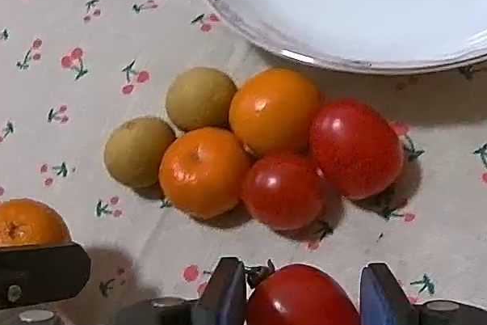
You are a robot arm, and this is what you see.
nearest to cam (the orange at (206, 162)|the red cherry tomato at (300, 316)) ... red cherry tomato
the orange at (206, 162) physical width (cm) ... 3.2
